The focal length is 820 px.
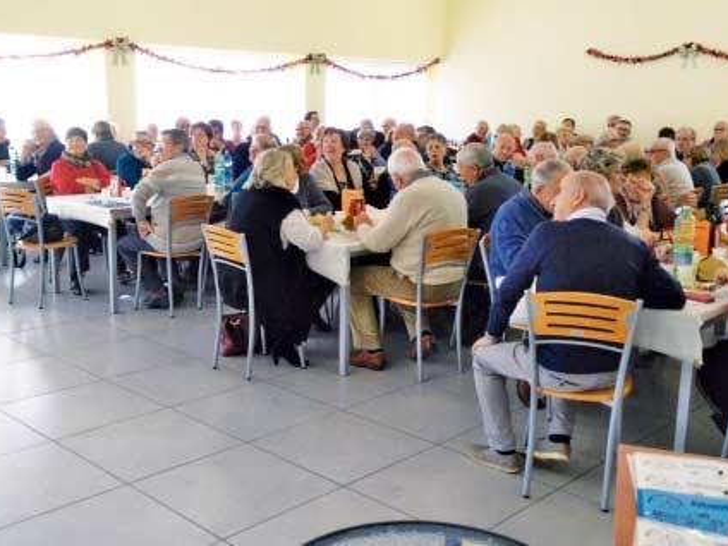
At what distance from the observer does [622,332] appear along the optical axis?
2619 mm

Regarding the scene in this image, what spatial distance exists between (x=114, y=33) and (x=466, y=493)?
7.40 meters

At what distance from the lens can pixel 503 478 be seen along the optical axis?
2998mm

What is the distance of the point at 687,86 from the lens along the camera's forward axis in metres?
9.99

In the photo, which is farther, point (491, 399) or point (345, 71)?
point (345, 71)

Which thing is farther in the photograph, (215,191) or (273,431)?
(215,191)

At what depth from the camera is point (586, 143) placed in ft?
20.3

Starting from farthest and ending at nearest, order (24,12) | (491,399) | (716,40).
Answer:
(716,40) → (24,12) → (491,399)

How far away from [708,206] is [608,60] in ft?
17.5

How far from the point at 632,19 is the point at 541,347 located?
8643 millimetres

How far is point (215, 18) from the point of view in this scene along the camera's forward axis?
376 inches

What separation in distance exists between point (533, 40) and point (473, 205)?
7620 mm

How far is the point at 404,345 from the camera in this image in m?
4.60

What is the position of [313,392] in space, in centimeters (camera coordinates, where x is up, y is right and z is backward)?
(-55, -24, -383)

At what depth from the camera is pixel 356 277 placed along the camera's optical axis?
4243mm

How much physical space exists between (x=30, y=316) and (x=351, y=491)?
9.74 ft

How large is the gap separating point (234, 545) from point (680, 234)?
222 cm

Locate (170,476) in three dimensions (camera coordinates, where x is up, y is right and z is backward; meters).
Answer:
(-0.73, -0.69, -2.93)

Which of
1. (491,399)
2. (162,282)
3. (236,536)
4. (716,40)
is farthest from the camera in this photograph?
(716,40)

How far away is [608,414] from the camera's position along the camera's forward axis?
3.64 m

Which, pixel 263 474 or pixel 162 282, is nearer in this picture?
pixel 263 474

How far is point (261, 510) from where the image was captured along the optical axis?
2.71 meters

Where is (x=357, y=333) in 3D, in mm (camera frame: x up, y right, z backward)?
(-313, -32, -4235)
